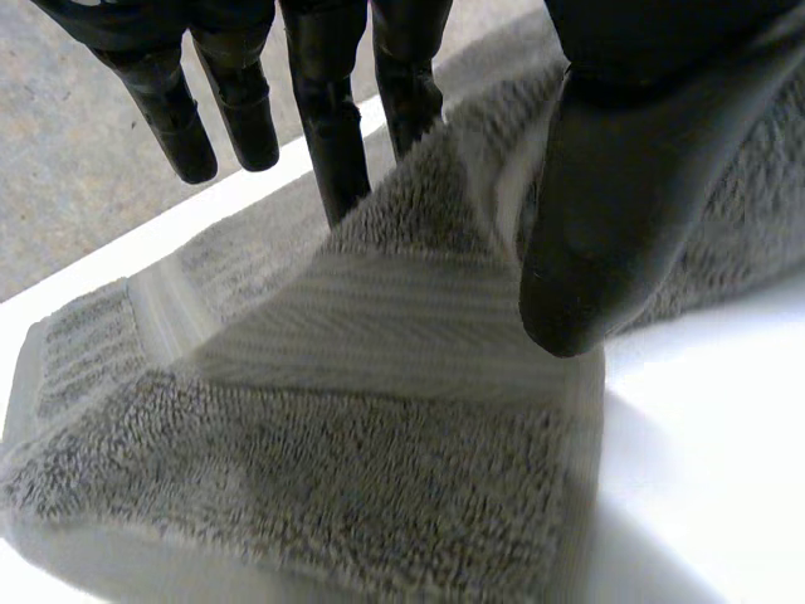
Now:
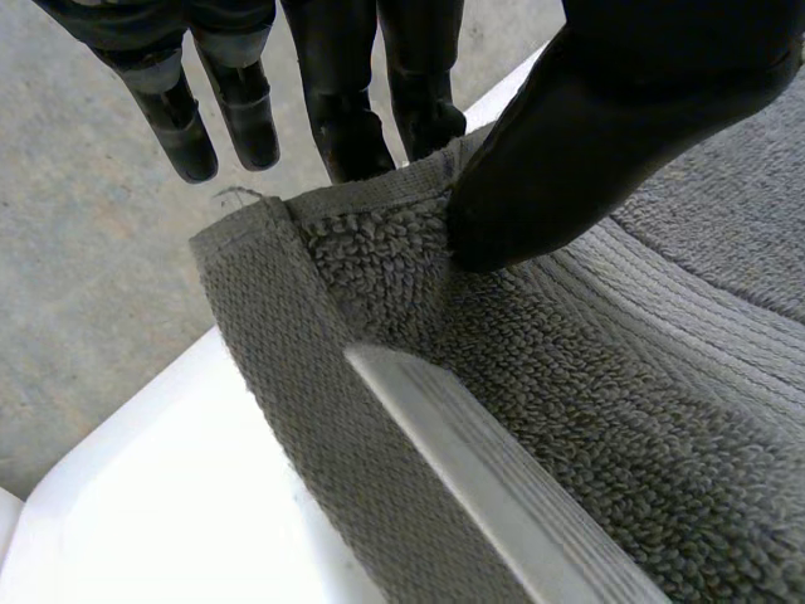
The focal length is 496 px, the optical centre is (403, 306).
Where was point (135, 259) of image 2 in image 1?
[32, 163]
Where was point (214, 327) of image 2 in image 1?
[108, 244]
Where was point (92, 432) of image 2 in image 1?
out of view
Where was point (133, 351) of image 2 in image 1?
[21, 252]
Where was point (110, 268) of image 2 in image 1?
[3, 166]
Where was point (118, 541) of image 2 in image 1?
out of view
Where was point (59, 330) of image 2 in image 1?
out of view
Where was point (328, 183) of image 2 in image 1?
hidden
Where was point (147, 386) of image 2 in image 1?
[31, 288]
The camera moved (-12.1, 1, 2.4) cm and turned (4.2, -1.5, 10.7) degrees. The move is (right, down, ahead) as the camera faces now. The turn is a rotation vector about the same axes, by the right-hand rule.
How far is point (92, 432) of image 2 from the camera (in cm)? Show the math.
In image 1: out of view, so can't triangulate
Estimated depth ≈ 53.2 cm
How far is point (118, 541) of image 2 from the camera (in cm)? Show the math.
In image 1: out of view, so can't triangulate
Estimated depth ≈ 32.5 cm
